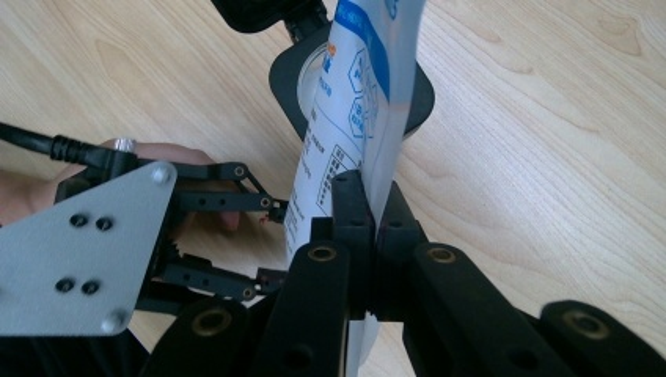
From where this photo was taken, how far away is the worktop at column 552, row 157 (centimetres)? Answer in a sentence.

By my estimate, the worktop at column 552, row 157 is 25.0 centimetres from the camera.

Taking depth into account, what's the distance between the spot at pixel column 404, row 157 and the spot at pixel column 490, row 223 (centimetres)? Answer in a sentence.

The 3D distance between the spot at pixel column 404, row 157 and the spot at pixel column 490, row 223 comes to 8.0 centimetres.

What's the distance to the spot at pixel column 486, row 132 from the camera position (centimetres)? Answer in a sentence.

The distance from the camera to the spot at pixel column 486, row 132 is 25.4 centimetres.

Give the depth of the spot at pixel column 490, row 223 relative to the camera. Measure in centimetres. Answer in a sentence.

From where the picture was taken, the spot at pixel column 490, row 223 is about 25.1 centimetres away.

Roughly how far is the worktop at column 552, row 157 from the spot at pixel column 354, row 200 in the actual scene (centimetres)? Answer in a sentence.

The estimated distance from the spot at pixel column 354, row 200 to the worktop at column 552, row 157 is 22.3 centimetres.

Estimate depth: the spot at pixel column 354, row 200. Measure in centimetres. Answer in a sentence.

From the viewpoint of this photo, the spot at pixel column 354, row 200 is 9.3 centimetres away.

Need to know the nearer one: the spot at pixel column 384, row 115 or the spot at pixel column 80, row 66. Answer in a sentence.

Between the spot at pixel column 80, row 66 and the spot at pixel column 384, row 115, the nearer to the camera turns out to be the spot at pixel column 384, row 115.

